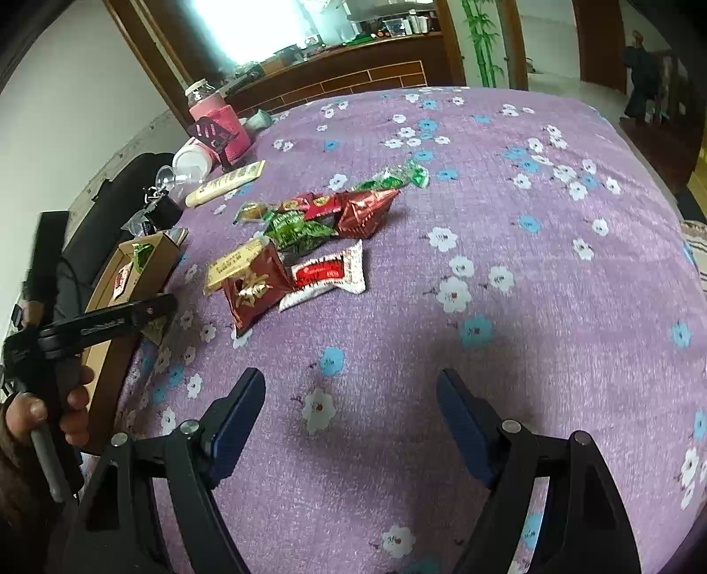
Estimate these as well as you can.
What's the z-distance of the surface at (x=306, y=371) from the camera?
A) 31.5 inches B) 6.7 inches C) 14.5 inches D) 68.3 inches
B
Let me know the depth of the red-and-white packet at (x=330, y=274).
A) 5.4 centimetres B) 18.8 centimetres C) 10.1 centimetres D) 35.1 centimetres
B
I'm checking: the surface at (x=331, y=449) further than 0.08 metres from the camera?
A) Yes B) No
A
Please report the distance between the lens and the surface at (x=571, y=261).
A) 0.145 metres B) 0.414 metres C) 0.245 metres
A
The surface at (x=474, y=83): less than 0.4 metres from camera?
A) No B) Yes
A
